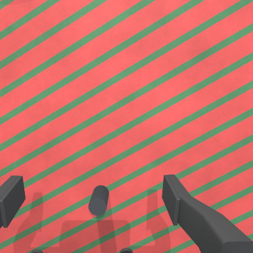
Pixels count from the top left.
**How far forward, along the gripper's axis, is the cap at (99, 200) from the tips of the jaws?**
1.8 centimetres

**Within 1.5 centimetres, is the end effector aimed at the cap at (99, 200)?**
no

